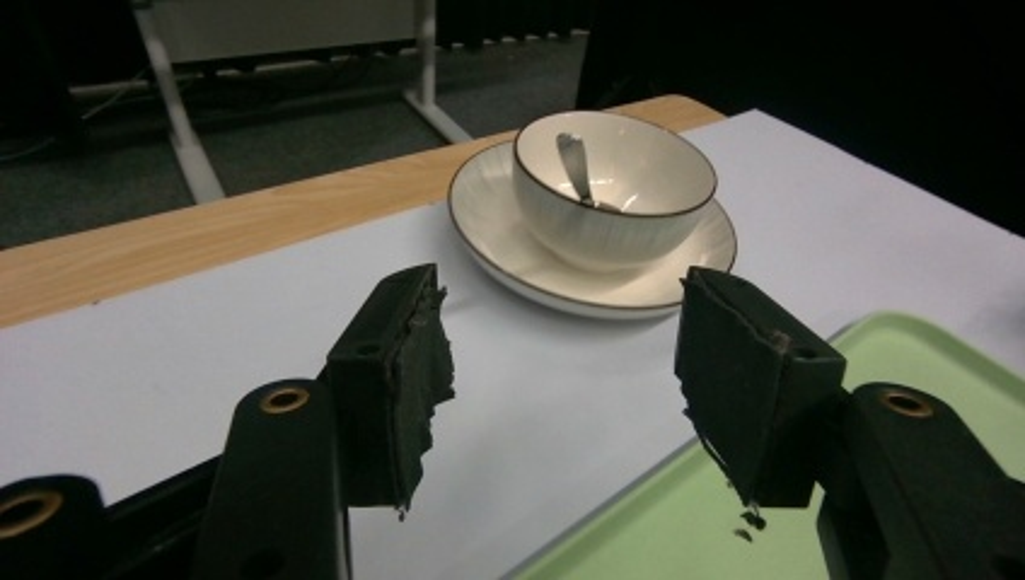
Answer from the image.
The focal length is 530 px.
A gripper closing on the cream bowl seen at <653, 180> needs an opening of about 10.8 cm.
